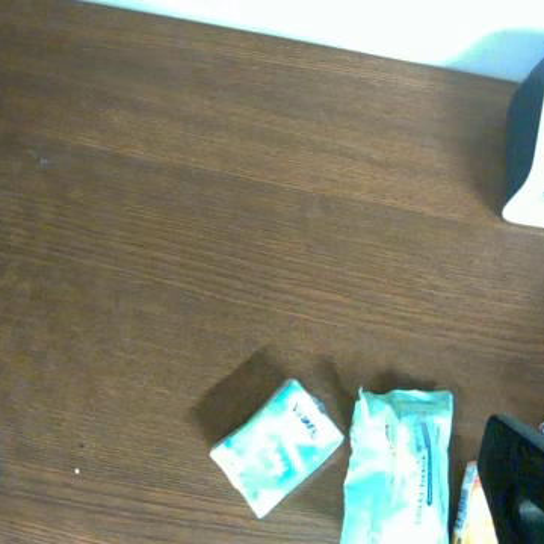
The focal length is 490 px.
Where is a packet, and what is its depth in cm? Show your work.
Position in the image: (396, 482)
Edge pixels: (349, 466), (448, 469)
Size in pixels = √((448 - 349)² + (469 - 466)²) = 99 px
Real size ≈ 6.3 cm
Distance = focal length × real size / size in pixels = 490 × 6.3 / 99 = 31.2 cm
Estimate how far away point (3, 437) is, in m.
0.34
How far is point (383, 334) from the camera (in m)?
0.37
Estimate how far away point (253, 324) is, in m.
0.37
